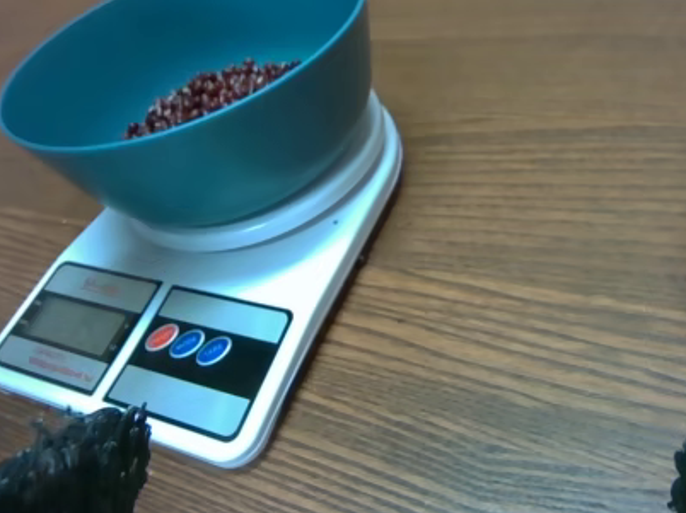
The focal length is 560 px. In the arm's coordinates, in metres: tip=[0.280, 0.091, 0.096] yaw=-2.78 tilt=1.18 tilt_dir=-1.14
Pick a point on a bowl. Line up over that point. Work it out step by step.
Bowl: pixel (267, 5)
Spot straight below the gripper: below the picture
Offset right in the picture ≈ -0.096 m
Offset up in the picture ≈ 0.267 m
Picture right, in the arm's axes = (cos(yaw), sin(yaw)) = (cos(-2.78), sin(-2.78)) = (-0.935, -0.354)
Picture up, in the arm's axes = (-sin(yaw), cos(yaw)) = (0.354, -0.935)
Move = offset right × picture right + offset up × picture up = -0.096 × (-0.935, -0.354) + 0.267 × (0.354, -0.935) = (0.184, -0.216) m
New position = tip + move = (0.280, 0.091) + (0.184, -0.216) = (0.464, -0.125) m
Length of the move = √(0.184² + (-0.216)²) = 0.284 m
Lined up to begin with (within 0.02 m)? 0.284 ≥ 0.02, so no
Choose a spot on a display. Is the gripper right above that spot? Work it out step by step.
Display: pixel (74, 324)
Spot straight below the gripper: below the picture
Offset right in the picture ≈ -0.178 m
Offset up in the picture ≈ 0.101 m
Picture right, in the arm's axes = (cos(yaw), sin(yaw)) = (cos(-2.78), sin(-2.78)) = (-0.935, -0.354)
Picture up, in the arm's axes = (-sin(yaw), cos(yaw)) = (0.354, -0.935)
Move = offset right × picture right + offset up × picture up = -0.178 × (-0.935, -0.354) + 0.101 × (0.354, -0.935) = (0.202, -0.031) m
New position = tip + move = (0.280, 0.091) + (0.202, -0.031) = (0.482, 0.060) m
Length of the move = √(0.202² + (-0.031)²) = 0.204 m
Lined up (within 0.02 m)? 0.204 ≥ 0.02, so no
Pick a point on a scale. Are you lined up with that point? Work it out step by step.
Scale: pixel (169, 321)
Spot straight below the gripper: below the picture
Offset right in the picture ≈ -0.128 m
Offset up in the picture ≈ 0.097 m
Picture right, in the arm's axes = (cos(yaw), sin(yaw)) = (cos(-2.78), sin(-2.78)) = (-0.935, -0.354)
Picture up, in the arm's axes = (-sin(yaw), cos(yaw)) = (0.354, -0.935)
Move = offset right × picture right + offset up × picture up = -0.128 × (-0.935, -0.354) + 0.097 × (0.354, -0.935) = (0.154, -0.045) m
New position = tip + move = (0.280, 0.091) + (0.154, -0.045) = (0.434, 0.046) m
Length of the move = √(0.154² + (-0.045)²) = 0.160 m
Lined up (within 0.02 m)? 0.160 ≥ 0.02, so no
